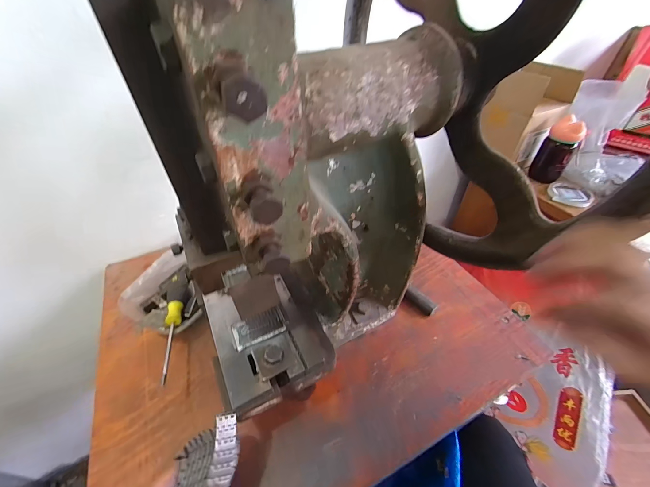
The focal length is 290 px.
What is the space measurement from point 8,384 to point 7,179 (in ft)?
1.848

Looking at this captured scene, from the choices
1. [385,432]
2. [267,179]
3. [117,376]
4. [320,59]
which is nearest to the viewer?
[267,179]

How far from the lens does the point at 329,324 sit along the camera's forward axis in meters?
0.366

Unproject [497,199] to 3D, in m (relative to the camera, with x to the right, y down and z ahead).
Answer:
(0.181, -0.046, 0.299)

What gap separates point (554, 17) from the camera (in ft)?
0.694

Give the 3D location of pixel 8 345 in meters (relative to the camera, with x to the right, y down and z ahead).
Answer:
(-0.701, 0.225, 0.630)

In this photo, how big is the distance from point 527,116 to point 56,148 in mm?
903

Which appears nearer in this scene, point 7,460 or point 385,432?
point 385,432

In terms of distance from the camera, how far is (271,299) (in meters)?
0.294

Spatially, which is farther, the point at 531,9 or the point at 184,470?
the point at 184,470

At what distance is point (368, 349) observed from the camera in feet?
1.381

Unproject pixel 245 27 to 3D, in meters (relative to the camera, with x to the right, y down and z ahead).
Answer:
(-0.033, -0.090, 0.118)

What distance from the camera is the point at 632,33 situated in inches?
33.73

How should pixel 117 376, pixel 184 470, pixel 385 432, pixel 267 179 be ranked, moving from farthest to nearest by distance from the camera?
pixel 117 376 > pixel 385 432 > pixel 184 470 > pixel 267 179

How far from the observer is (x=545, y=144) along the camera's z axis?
691 mm

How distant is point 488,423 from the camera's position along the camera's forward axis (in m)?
0.561

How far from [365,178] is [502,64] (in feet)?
0.510

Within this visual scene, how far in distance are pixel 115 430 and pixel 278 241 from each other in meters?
0.357

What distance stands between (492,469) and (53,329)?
0.982 m

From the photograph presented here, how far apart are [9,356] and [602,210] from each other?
1.055m

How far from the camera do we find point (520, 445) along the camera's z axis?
2.297ft

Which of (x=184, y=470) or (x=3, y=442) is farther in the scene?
(x=3, y=442)

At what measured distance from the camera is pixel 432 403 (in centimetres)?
36.7
